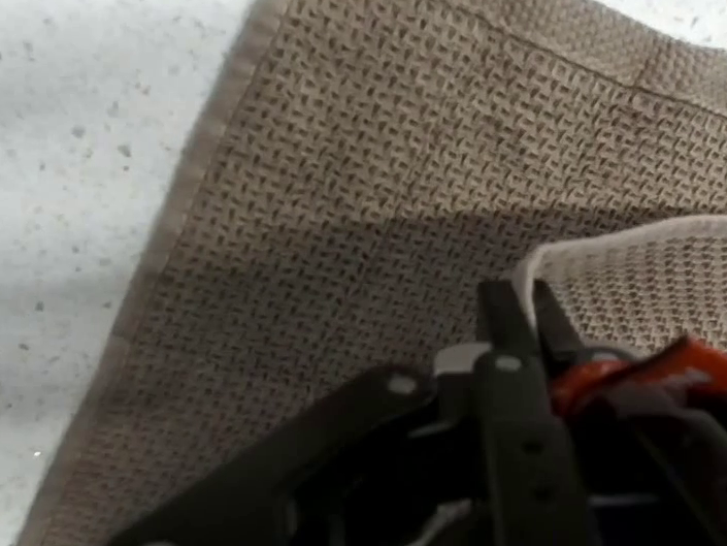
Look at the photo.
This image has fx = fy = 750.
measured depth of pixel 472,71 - 21 centimeters
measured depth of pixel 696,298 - 26 centimeters
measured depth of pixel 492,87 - 22 centimeters
